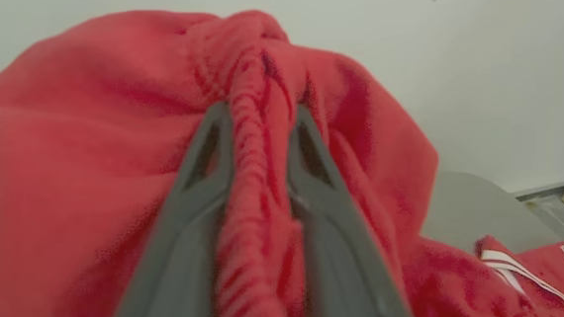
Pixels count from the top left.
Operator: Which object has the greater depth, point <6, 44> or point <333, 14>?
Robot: Point <333, 14>.
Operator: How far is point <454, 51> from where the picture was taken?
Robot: 0.749 m.
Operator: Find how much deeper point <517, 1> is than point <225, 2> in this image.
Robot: 0.254 m.
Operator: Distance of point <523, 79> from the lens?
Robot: 0.902 m.
